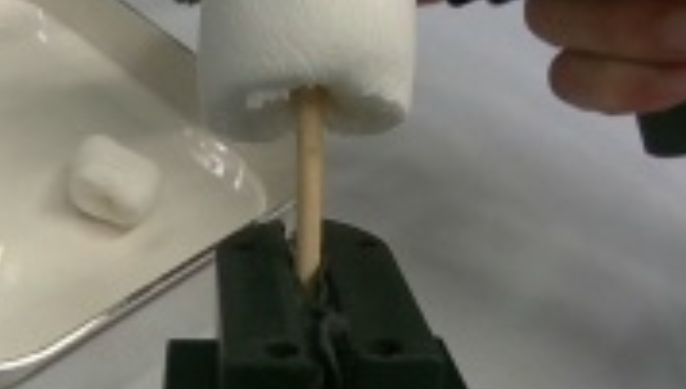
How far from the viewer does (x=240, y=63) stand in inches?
4.59

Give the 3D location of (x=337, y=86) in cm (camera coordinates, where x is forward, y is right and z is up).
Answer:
(11.8, -0.1, 1.5)

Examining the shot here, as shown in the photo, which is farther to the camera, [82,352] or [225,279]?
[82,352]

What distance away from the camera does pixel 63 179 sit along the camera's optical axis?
23.2 centimetres

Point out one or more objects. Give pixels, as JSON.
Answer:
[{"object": "skewer", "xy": [310, 190]}]

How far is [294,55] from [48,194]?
137 mm

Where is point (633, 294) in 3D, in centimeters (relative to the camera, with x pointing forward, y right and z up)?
(30.8, 10.0, -3.6)

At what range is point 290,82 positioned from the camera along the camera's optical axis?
11.7 centimetres

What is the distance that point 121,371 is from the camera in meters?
0.192

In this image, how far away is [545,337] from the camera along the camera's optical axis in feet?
0.883

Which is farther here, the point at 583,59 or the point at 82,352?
the point at 583,59

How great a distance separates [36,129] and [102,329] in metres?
0.084

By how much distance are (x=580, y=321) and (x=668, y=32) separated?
4.10 inches

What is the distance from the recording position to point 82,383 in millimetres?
185

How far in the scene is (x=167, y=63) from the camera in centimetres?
27.7

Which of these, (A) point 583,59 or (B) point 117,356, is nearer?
(B) point 117,356

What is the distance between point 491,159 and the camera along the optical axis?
0.342m
